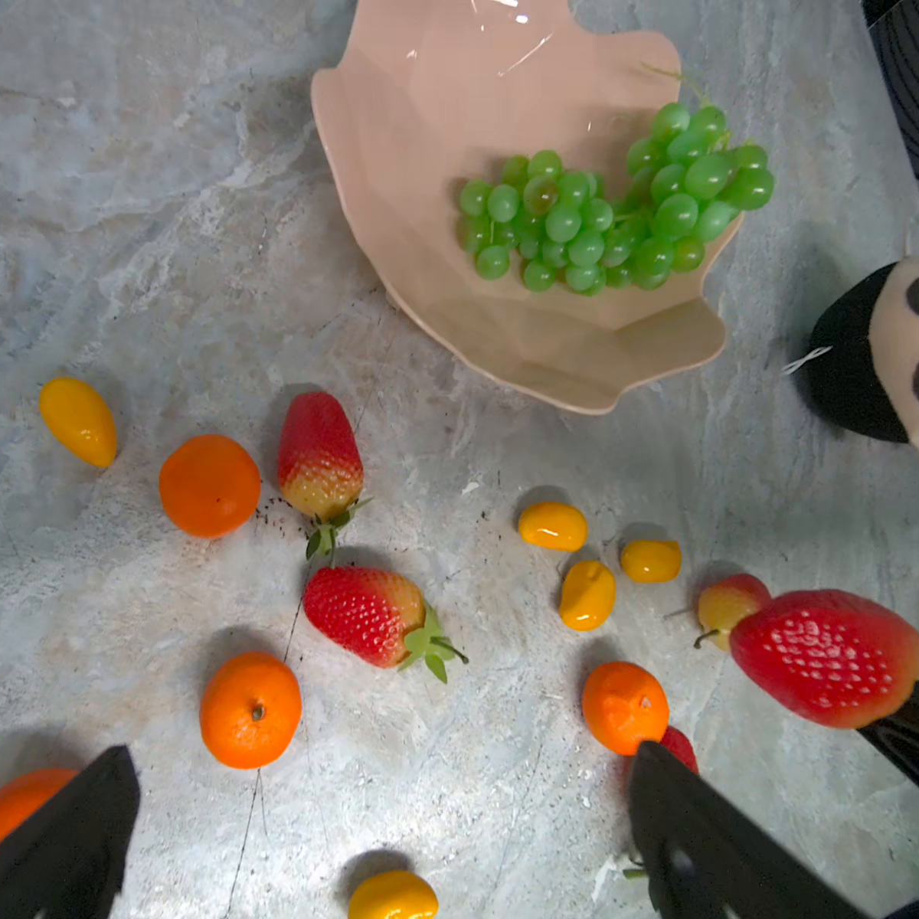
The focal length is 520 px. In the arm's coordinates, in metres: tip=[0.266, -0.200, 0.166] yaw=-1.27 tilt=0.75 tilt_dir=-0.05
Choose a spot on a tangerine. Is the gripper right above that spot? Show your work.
Tangerine: pixel (250, 711)
Spot straight below the gripper: (287, 668)
Gap right in the picture ≈ -0.016 m
Gap up in the picture ≈ -0.014 m
Picture right, in the arm's axes = (cos(yaw), sin(yaw)) = (cos(-1.27), sin(-1.27)) = (0.296, -0.955)
Picture up, in the arm's axes = (-sin(yaw), cos(yaw)) = (0.955, 0.296)
Move = gap right × picture right + gap up × picture up = -0.016 × (0.296, -0.955) + (-0.014) × (0.955, 0.296) = (-0.018, 0.011) m
New position = tip + move = (0.266, -0.200) + (-0.018, 0.011) = (0.248, -0.189) m
Length of the move = √((-0.018)² + 0.011²) = 0.021 m
Lined up (within 0.02 m)? 0.021 ≥ 0.02, so no
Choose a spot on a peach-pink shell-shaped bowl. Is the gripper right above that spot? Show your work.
Peach-pink shell-shaped bowl: pixel (338, 160)
Spot straight below the gripper: (287, 668)
Gap right in the picture ≈ 0.008 m
Gap up in the picture ≈ 0.208 m
Picture right, in the arm's axes = (cos(yaw), sin(yaw)) = (cos(-1.27), sin(-1.27)) = (0.296, -0.955)
Picture up, in the arm's axes = (-sin(yaw), cos(yaw)) = (0.955, 0.296)
Move = gap right × picture right + gap up × picture up = 0.008 × (0.296, -0.955) + 0.208 × (0.955, 0.296) = (0.201, 0.054) m
New position = tip + move = (0.266, -0.200) + (0.201, 0.054) = (0.467, -0.146) m
Length of the move = √(0.201² + 0.054²) = 0.208 m
Lined up (within 0.02 m)? 0.208 ≥ 0.02, so no
